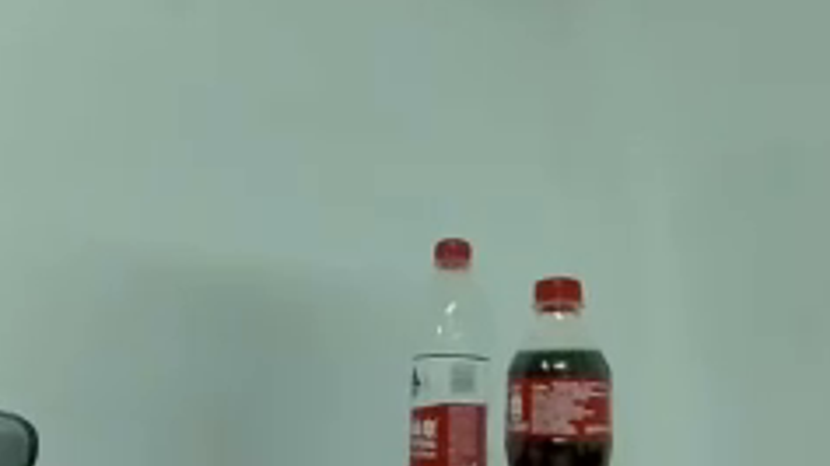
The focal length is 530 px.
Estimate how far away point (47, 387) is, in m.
0.47
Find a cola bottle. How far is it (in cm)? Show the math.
Location: (562, 425)
Edge pixels: (506, 423), (611, 423)
Apparent span = 611 - 506 = 105 px
Real span ~ 5.6 cm
Depth = focal length * real span / apparent span = 530 * 5.6 / 105 = 28.3 cm
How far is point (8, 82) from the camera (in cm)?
49.1
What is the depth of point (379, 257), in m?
0.67
